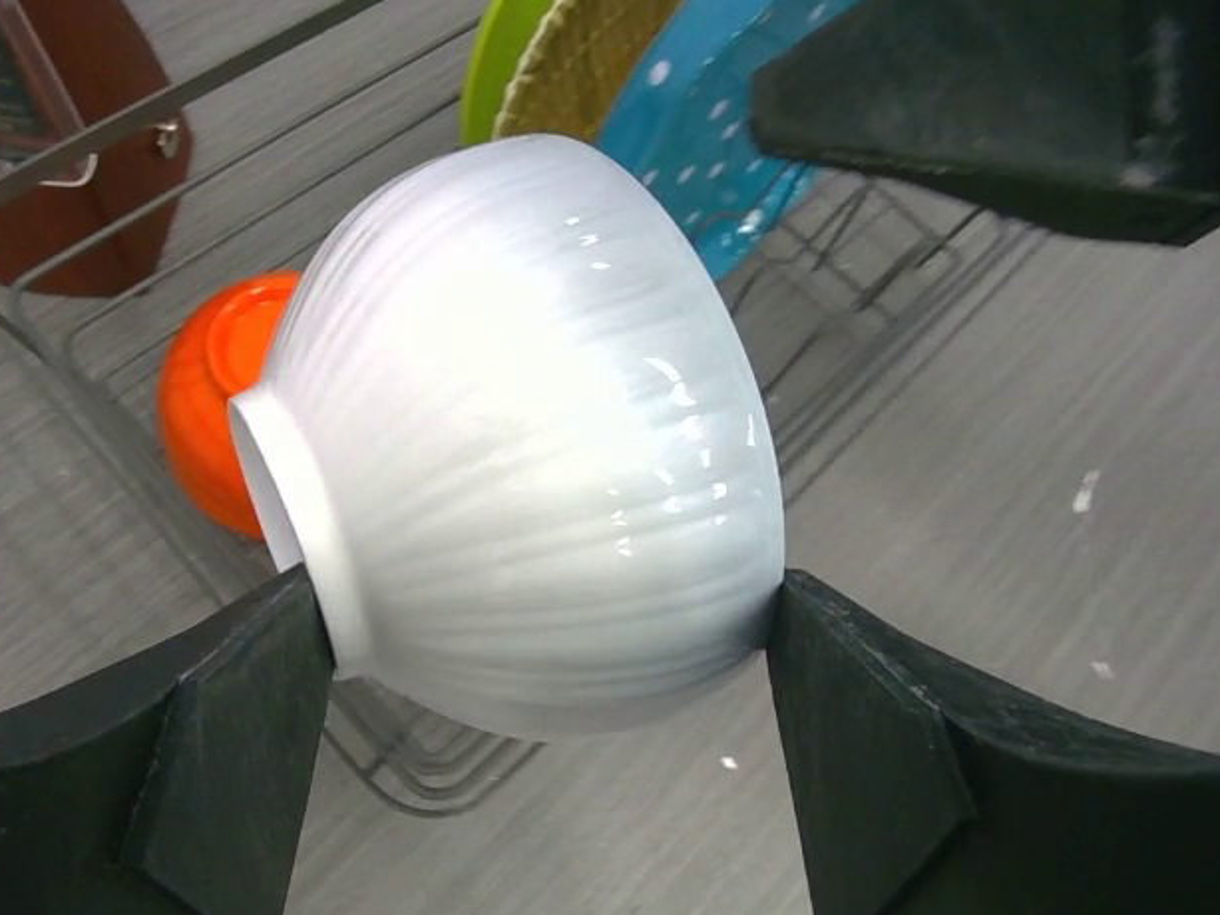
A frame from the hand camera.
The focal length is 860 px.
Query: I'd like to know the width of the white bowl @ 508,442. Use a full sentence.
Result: To grasp the white bowl @ 508,442, the gripper must open about 8.3 cm.
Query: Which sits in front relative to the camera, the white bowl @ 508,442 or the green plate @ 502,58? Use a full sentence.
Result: Depth-wise, of the white bowl @ 508,442 and the green plate @ 502,58, the nearer is the white bowl.
